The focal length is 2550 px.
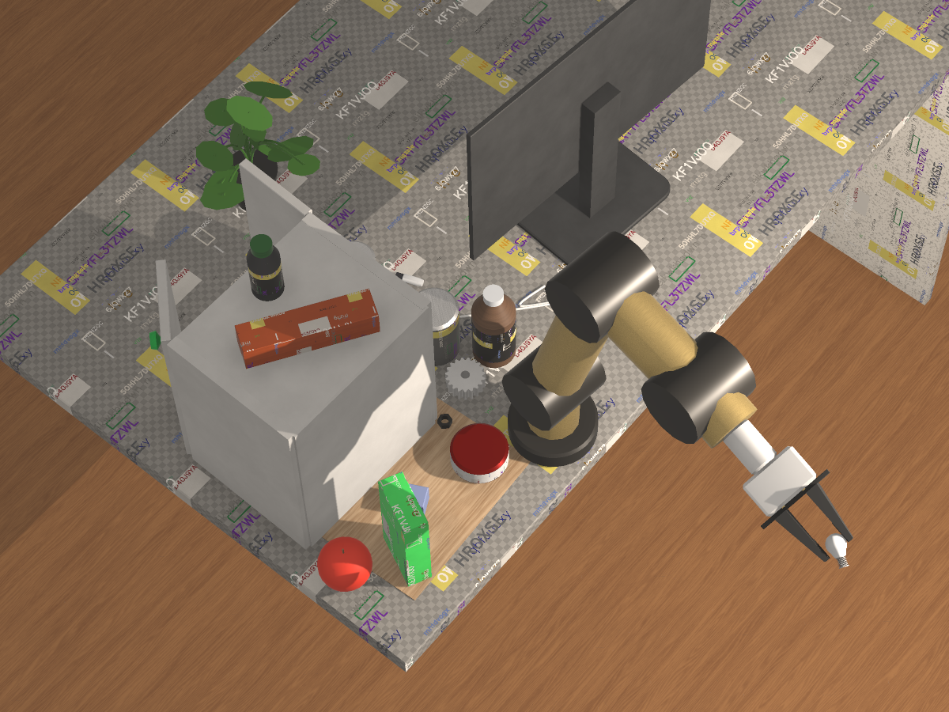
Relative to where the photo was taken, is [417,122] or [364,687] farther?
[364,687]

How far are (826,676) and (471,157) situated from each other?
138.5 cm

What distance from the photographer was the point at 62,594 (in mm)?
4544

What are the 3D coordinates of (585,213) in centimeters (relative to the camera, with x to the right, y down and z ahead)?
(17.0, -21.8, 390.0)

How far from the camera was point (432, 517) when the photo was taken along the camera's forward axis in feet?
11.976

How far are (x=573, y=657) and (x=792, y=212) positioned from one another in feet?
3.226

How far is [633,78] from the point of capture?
3.760 metres

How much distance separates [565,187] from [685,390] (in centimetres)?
78.6

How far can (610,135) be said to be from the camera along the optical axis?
3761 millimetres

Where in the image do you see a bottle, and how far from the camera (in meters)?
[265,268], 3.395 meters

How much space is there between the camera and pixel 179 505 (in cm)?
463.2

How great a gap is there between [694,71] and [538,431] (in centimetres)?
64.7

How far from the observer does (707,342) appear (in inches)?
128.28

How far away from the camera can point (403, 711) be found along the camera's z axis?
4419 mm

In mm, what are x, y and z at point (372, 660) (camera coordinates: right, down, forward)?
(-178, 535, 4469)

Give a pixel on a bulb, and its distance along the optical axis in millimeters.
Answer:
(837,548), 3222 millimeters

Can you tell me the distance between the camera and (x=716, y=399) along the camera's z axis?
323.0 cm

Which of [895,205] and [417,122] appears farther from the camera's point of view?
[895,205]

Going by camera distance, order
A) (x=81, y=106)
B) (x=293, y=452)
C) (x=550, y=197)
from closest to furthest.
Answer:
(x=293, y=452) → (x=550, y=197) → (x=81, y=106)
